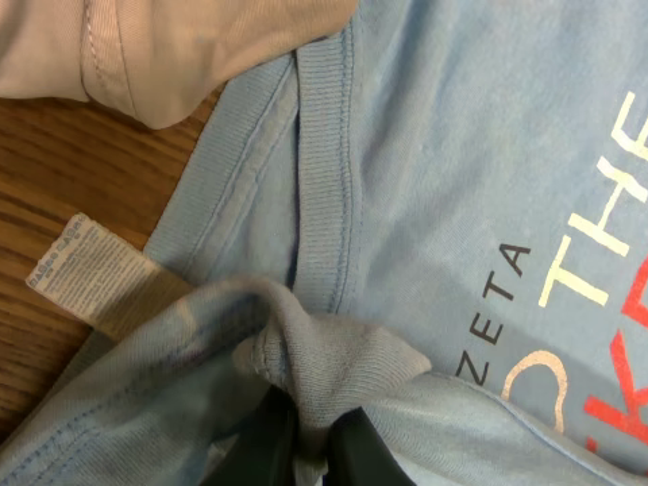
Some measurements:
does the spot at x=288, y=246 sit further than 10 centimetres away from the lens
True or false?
True
